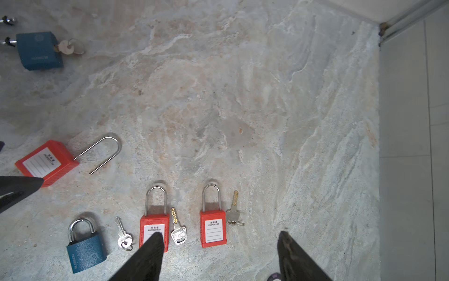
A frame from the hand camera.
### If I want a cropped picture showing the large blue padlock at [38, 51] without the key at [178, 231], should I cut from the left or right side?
right

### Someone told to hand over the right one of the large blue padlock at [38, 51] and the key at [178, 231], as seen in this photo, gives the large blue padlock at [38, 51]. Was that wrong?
yes

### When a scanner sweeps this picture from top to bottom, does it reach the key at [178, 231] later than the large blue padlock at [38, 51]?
yes

